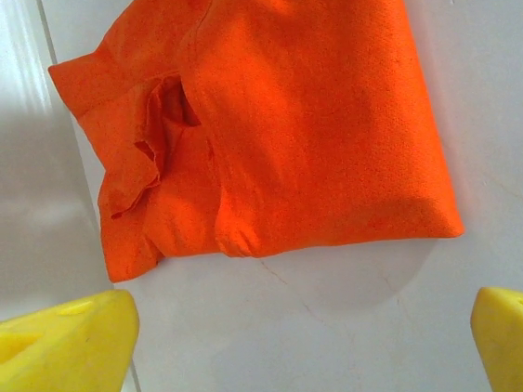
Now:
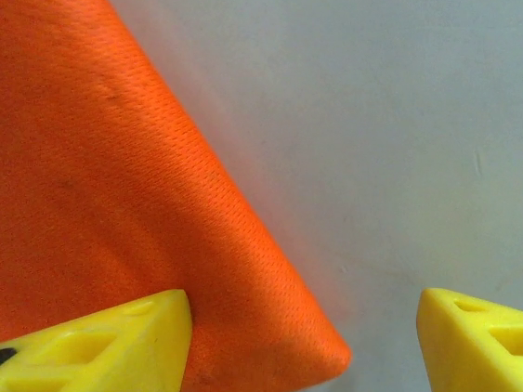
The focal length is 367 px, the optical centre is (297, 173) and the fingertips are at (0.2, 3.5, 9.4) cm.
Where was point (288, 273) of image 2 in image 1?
[439, 167]
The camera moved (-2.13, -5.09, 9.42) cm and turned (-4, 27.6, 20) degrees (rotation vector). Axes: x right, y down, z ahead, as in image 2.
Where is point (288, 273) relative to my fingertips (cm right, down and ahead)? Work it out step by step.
In image 1: (439, 167)
Lens distortion: small
With the camera's turn undone = (439, 167) rotated by (4, -27.6, -20) degrees = (245, 127)
Shift in y = 127 - 273 = -146 px
Pixels from centre = 127 - 173 = -46 px
Depth = (focal length × move down - pixels from centre × move ahead) / shift = (367 × (-5.09) - (-46) × 9.42) / (-146) = (-1868.03 - (-433.32)) / (-146) = -1434.71 / (-146) = 9.8 cm
Right of the camera = (x - centre x) × depth / focal length = (288 - 297) × 9.8 / 367 = -0.2 cm
Down from the camera = (y - centre y) × depth / focal length = (273 - 173) × 9.8 / 367 = 2.7 cm
From the fingertips = (right, down, depth) - fingertips = (-0.2, 2.7, 9.8) - (0.2, 3.5, 9.4) = (-0.4, -0.8, 0.4) cm
Between the fingers? maybe
